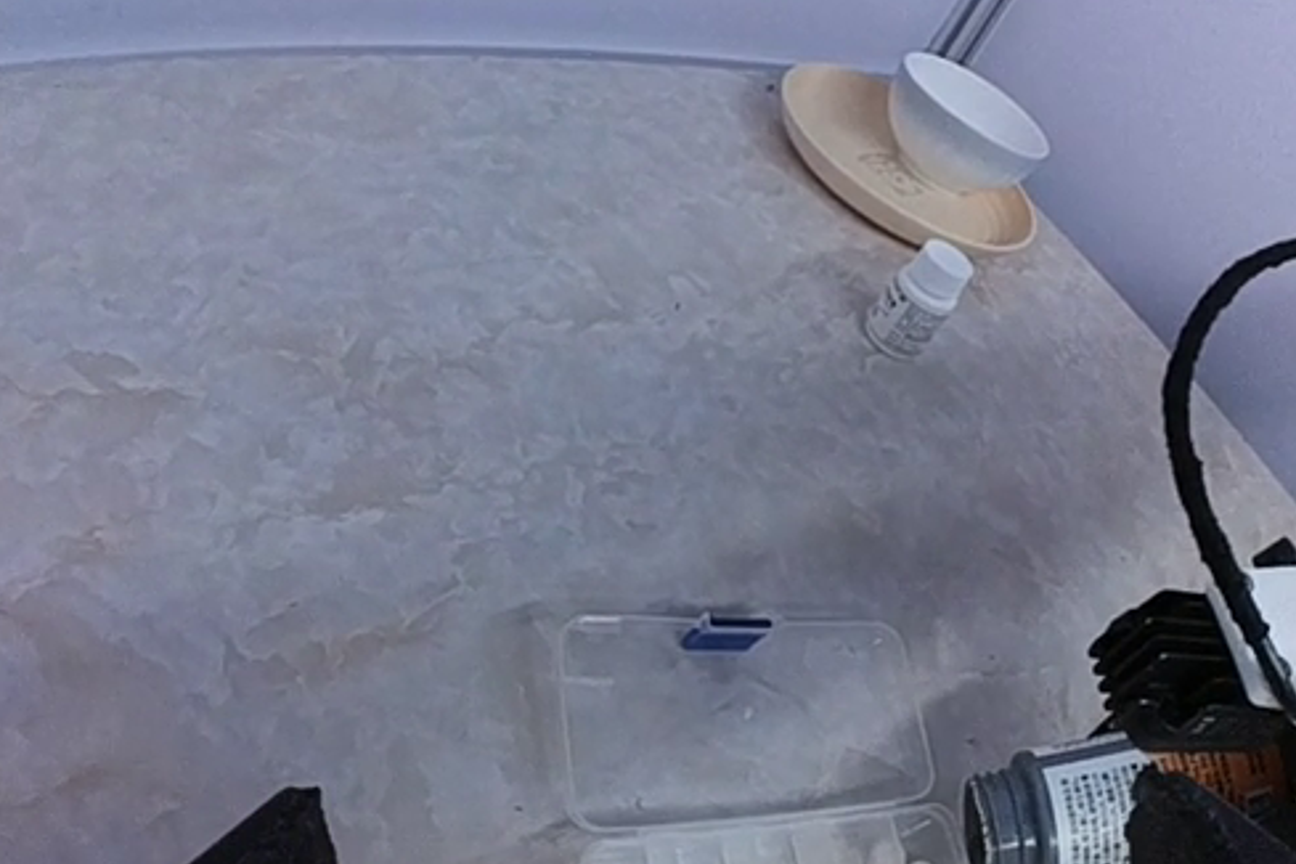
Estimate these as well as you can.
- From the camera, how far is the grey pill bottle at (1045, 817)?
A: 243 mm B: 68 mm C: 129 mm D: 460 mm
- A
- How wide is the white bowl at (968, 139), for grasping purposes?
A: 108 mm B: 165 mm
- A
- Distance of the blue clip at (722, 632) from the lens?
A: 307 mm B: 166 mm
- A
